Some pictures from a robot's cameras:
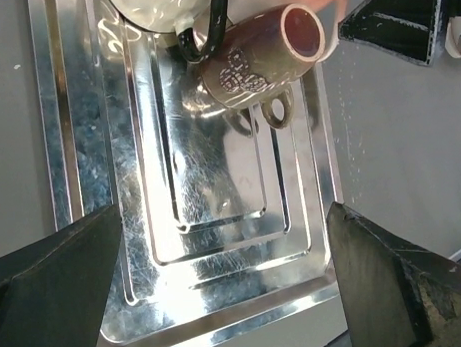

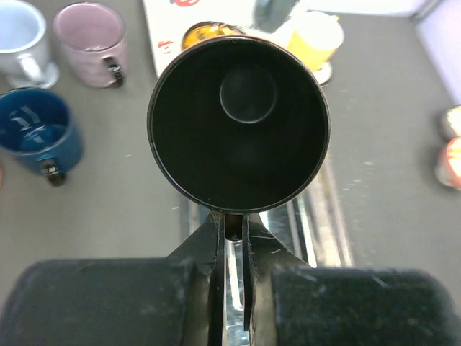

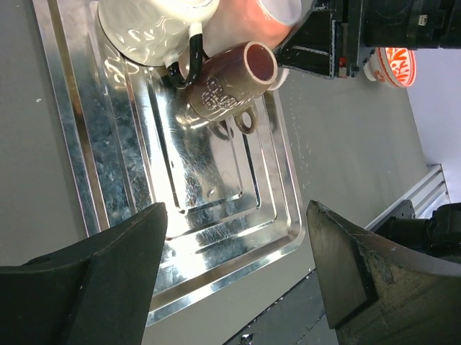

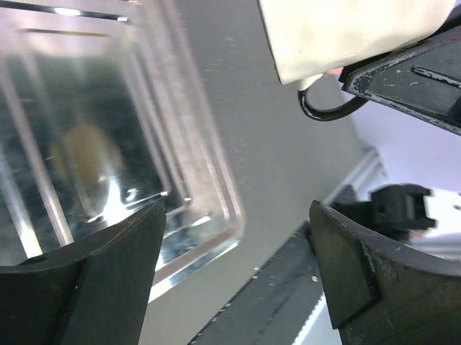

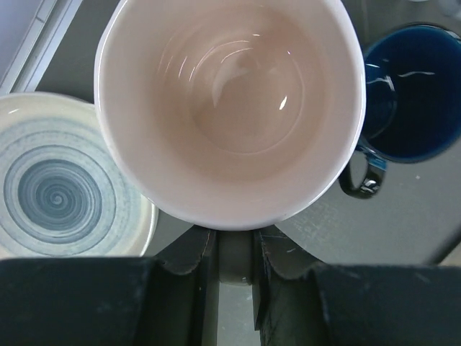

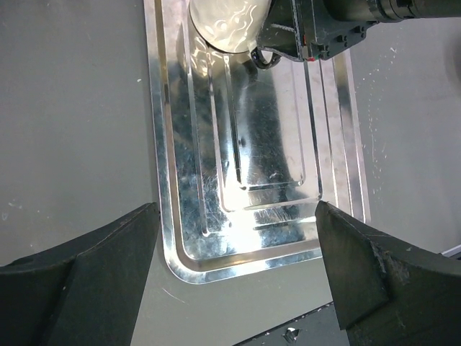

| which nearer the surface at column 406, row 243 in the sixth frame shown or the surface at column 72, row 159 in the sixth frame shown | surface at column 406, row 243 in the sixth frame shown |
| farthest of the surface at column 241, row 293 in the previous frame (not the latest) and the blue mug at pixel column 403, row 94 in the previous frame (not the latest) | surface at column 241, row 293 in the previous frame (not the latest) |
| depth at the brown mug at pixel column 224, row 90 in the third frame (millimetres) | 266 |
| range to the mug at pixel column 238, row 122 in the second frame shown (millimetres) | 147 |
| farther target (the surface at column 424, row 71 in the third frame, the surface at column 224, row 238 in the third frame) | surface at column 424, row 71 in the third frame |
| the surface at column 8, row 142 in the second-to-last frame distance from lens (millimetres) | 243 |
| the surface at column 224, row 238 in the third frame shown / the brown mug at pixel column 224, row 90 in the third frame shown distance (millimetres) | 160 |
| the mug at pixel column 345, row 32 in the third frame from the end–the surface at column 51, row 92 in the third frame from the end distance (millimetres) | 241 |
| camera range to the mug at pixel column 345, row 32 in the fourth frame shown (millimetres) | 134 |
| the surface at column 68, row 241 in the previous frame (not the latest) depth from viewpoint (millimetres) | 263 |
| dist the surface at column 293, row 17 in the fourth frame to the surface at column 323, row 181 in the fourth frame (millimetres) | 434 |
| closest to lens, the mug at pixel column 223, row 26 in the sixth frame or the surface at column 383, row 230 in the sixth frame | mug at pixel column 223, row 26 in the sixth frame |
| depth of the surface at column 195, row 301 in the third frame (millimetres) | 277 |
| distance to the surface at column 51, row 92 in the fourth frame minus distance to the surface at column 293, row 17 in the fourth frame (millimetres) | 118 |
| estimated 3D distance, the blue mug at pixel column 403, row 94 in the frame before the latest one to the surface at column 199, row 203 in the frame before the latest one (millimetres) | 230 |
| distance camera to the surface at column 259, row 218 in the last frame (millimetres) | 314 |
